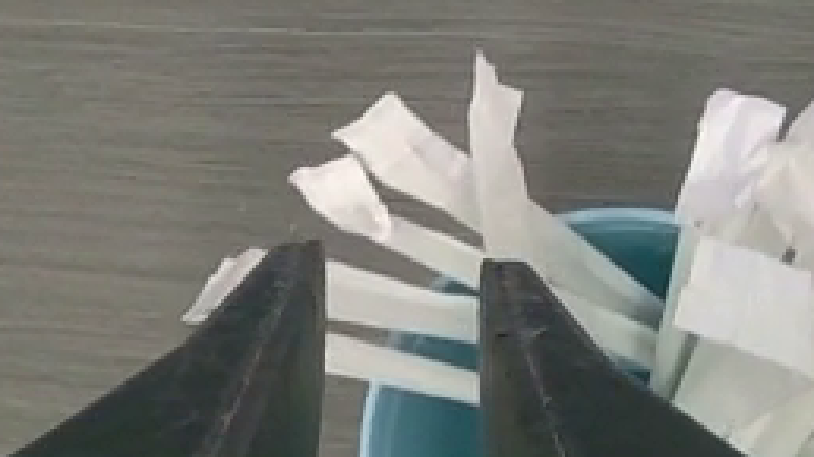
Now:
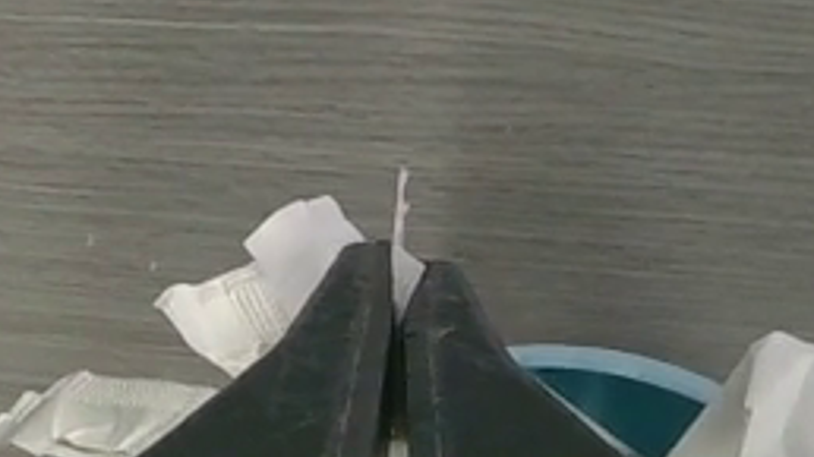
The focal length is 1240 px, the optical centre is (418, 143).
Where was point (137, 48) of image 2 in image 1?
[280, 52]
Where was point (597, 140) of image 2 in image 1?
[659, 119]
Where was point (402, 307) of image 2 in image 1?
on the gripper
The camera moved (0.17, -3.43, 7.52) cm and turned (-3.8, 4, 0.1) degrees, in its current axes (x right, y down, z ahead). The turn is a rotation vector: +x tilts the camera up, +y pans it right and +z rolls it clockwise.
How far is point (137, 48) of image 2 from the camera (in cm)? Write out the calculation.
Same point in image 1: (280, 52)
Lens distortion: small
With the camera's turn undone = (280, 52) rotated by (3.8, -4, -0.1) degrees = (190, -32)
Shift in y = -32 - 48 = -80 px
Pixels from centre = -32 - 143 = -175 px
Depth = (focal length * move down - pixels from centre * move ahead) / shift = (1240 * (-3.43) - (-175) * 7.52) / (-80) = (-4253.2 - (-1316)) / (-80) = -2937.2 / (-80) = 36.7 cm
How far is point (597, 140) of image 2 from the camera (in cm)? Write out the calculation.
Same point in image 1: (659, 119)
Lens distortion: small
With the camera's turn undone = (659, 119) rotated by (3.8, -4, -0.1) degrees = (571, 37)
Shift in y = 37 - 140 = -103 px
Pixels from centre = 37 - 143 = -106 px
Depth = (focal length * move down - pixels from centre * move ahead) / shift = (1240 * (-3.43) - (-106) * 7.52) / (-103) = (-4253.2 - (-797.12)) / (-103) = -3456.08 / (-103) = 33.6 cm
